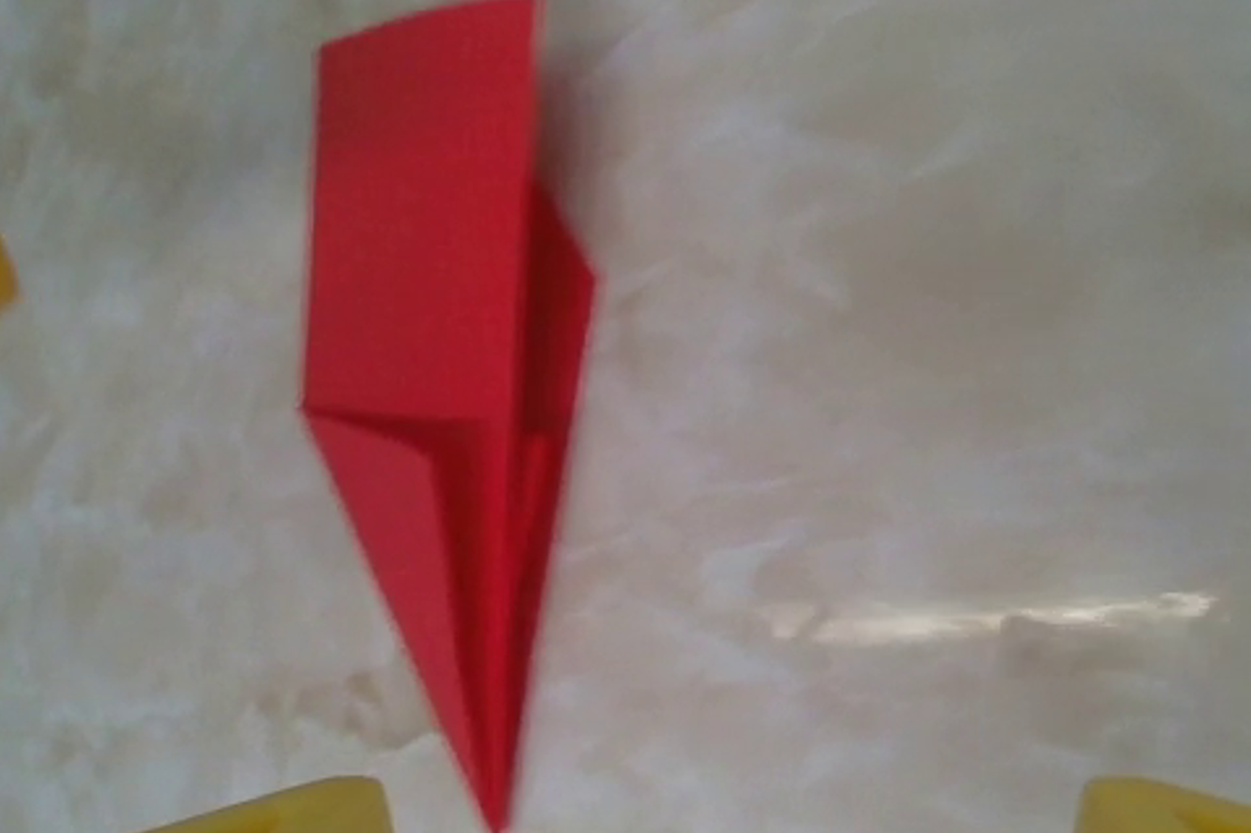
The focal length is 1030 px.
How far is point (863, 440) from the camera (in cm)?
20.9
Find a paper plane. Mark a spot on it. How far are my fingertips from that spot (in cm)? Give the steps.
Where the fingertips would meet: at (736, 827), depth ≈ 9.3 cm
Paper plane: at (453, 283), depth ≈ 23.5 cm
Ahead = object depth - fingertip depth = 23.5 - 9.3 = 14.2 cm
Right of the fingertips ≈ -6.4 cm
Down from the fingertips ≈ -7.1 cm
Straight-line distance = √(ahead² + right² + down²) = √(14.2² + (-6.4)² + (-7.1)²) = 17.1 cm
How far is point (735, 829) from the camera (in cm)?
21.3
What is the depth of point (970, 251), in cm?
20.3
